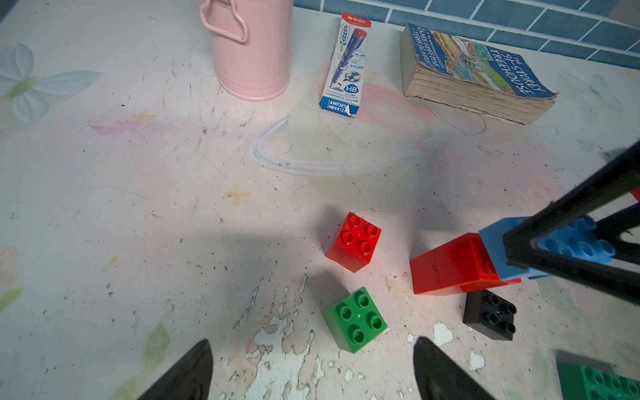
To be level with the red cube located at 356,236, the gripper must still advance 0.10 m.
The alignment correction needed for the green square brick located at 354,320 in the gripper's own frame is 0.03 m right and 0.05 m down.
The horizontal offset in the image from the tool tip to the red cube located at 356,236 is 0.04 m right.
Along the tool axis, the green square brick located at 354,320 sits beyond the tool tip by 0.05 m.
